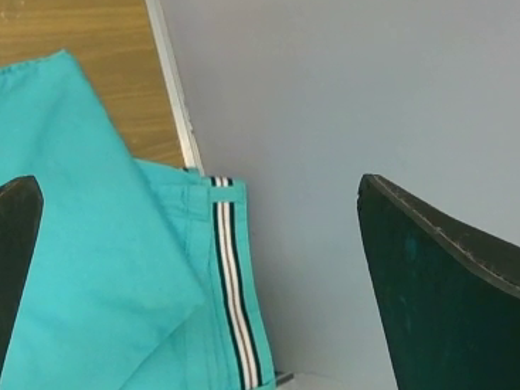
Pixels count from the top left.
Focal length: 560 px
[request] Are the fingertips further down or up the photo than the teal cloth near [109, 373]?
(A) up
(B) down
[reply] A
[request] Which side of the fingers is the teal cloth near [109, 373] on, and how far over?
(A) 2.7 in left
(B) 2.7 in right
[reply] A
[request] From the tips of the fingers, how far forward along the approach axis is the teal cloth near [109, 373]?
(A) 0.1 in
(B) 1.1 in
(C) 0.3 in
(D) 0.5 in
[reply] B
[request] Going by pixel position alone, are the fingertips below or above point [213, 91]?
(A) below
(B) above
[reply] A
